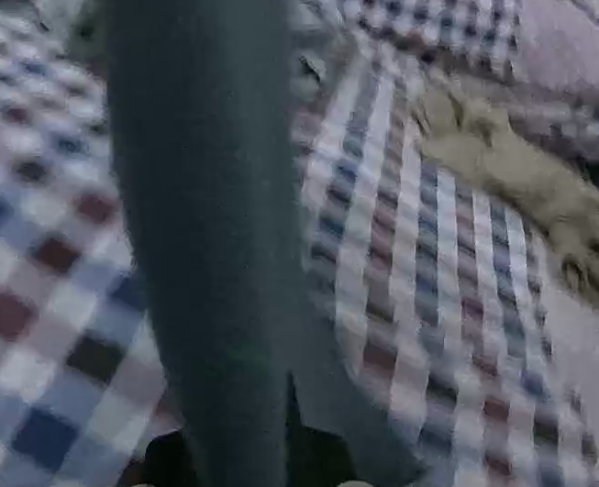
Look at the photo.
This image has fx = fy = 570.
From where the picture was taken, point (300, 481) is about 92 mm away.
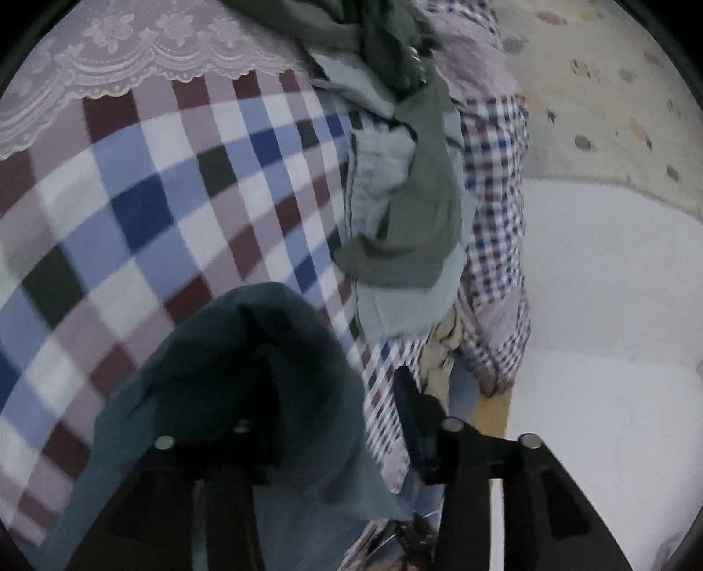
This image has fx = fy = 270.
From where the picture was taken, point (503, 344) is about 956 mm away.
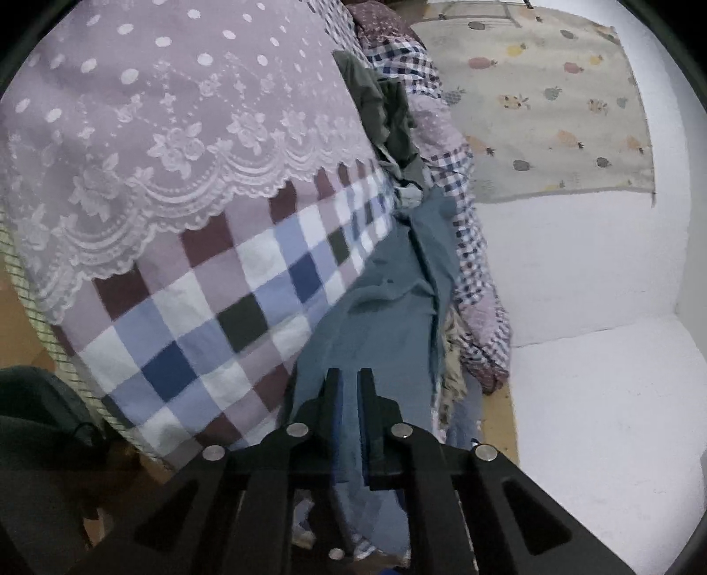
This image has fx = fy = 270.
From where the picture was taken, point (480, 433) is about 1095 mm away.
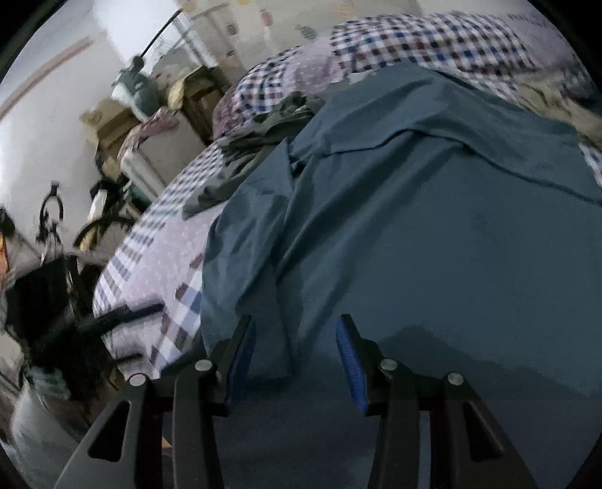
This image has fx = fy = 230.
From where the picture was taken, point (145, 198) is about 1283 mm away.
